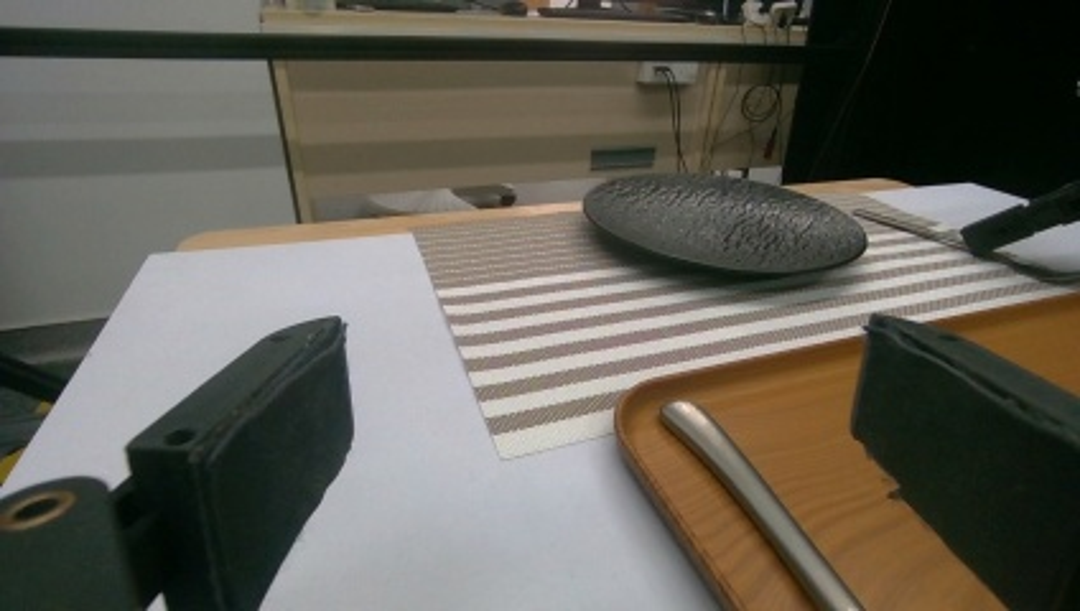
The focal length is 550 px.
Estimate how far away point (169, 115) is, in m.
1.147
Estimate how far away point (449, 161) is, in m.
1.453
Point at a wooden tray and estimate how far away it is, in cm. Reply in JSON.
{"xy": [778, 400], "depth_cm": 25.2}
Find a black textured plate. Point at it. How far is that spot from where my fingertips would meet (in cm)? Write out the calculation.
Where the fingertips would meet: pixel (588, 340), depth ≈ 11.4 cm
Black textured plate: pixel (737, 225), depth ≈ 44.4 cm
Forward = object depth − fingertip depth = 44.4 − 11.4 = 33.0 cm
Right of the fingertips ≈ 14.8 cm
Down from the fingertips ≈ -7.1 cm
Straight-line distance = √(forward² + right² + down²) = √(33.0² + 14.8² + (-7.1)²) = 36.9 cm
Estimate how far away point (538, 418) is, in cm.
24.0
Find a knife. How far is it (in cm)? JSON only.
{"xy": [683, 416], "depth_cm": 23.2}
